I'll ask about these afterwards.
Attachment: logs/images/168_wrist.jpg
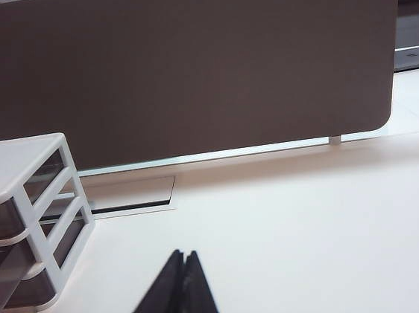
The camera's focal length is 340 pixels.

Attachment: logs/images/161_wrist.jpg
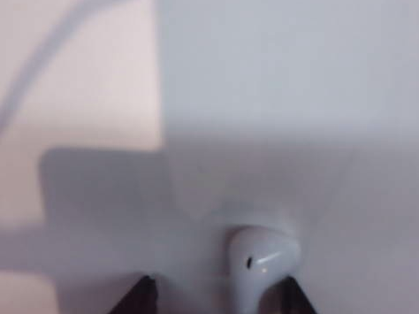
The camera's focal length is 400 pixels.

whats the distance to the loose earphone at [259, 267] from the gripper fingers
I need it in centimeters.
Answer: 1.3cm
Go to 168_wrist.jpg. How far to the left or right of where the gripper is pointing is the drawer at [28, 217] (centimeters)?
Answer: 20.6cm to the left
